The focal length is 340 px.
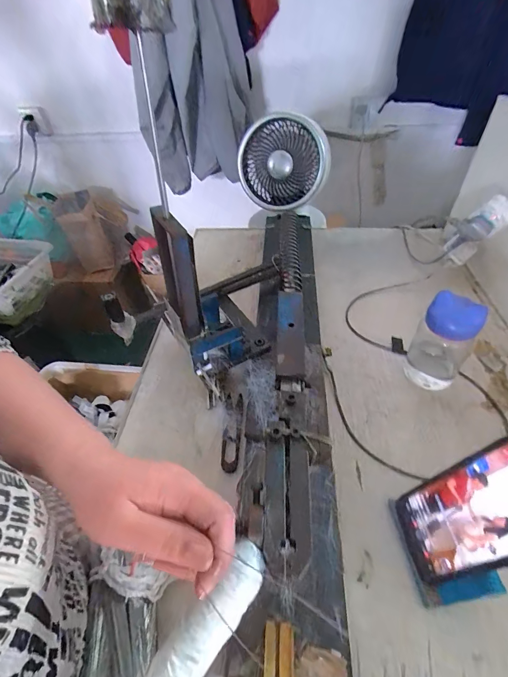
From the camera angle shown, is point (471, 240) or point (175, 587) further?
point (471, 240)

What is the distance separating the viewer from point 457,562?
30.0 centimetres

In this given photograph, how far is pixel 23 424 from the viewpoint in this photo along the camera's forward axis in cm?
26.4

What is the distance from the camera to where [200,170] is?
1087mm

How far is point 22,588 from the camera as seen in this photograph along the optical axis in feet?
0.60

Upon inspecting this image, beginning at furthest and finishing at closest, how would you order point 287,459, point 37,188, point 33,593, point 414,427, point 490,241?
1. point 37,188
2. point 490,241
3. point 414,427
4. point 287,459
5. point 33,593

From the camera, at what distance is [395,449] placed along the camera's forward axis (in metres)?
0.44

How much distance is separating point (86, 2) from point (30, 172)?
622 millimetres

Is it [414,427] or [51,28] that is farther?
[51,28]

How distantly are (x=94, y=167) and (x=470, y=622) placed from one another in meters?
1.67

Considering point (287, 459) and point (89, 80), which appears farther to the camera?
point (89, 80)

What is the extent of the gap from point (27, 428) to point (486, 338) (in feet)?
2.18

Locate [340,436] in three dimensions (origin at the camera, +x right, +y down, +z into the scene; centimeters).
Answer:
(11.6, 13.1, 44.9)

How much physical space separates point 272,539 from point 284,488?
0.04m

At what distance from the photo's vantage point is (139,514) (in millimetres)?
203

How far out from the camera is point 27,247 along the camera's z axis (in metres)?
1.16

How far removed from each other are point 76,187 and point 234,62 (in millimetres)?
825

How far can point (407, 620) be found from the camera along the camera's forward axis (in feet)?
1.04

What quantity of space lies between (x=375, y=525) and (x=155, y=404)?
331 millimetres

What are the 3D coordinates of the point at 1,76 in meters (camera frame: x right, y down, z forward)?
(-0.876, -0.908, 1.163)

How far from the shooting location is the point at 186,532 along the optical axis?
0.639ft

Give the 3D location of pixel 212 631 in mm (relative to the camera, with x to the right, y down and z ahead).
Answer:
(-25, 179, 205)

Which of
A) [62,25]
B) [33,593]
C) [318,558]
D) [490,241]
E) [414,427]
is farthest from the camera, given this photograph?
[62,25]
